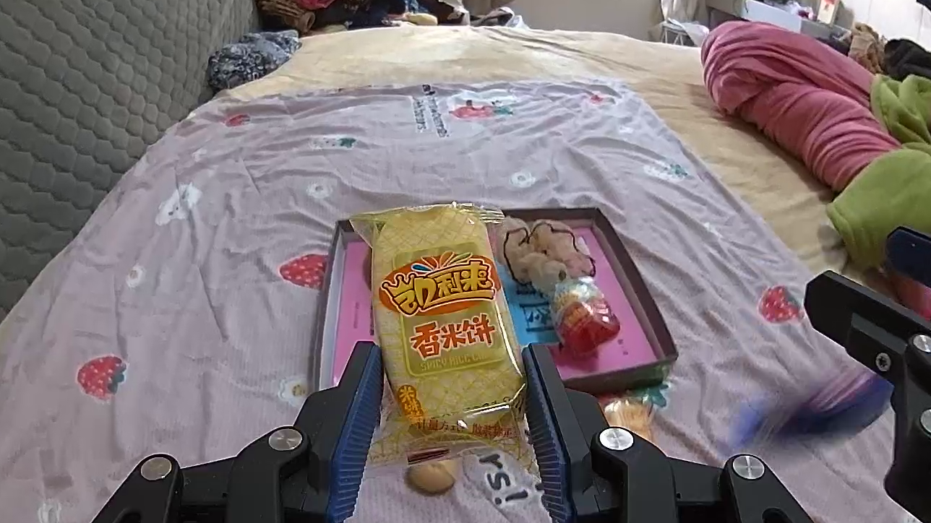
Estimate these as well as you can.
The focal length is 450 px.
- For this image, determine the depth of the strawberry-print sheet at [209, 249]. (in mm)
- ~486 mm
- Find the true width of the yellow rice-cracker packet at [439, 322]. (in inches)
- ~1.6 in
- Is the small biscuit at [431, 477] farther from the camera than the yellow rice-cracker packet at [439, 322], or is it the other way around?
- The small biscuit
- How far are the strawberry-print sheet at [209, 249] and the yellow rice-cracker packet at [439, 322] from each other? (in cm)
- ~46.7 cm
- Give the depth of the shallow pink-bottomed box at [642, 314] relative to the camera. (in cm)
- ~40.7 cm
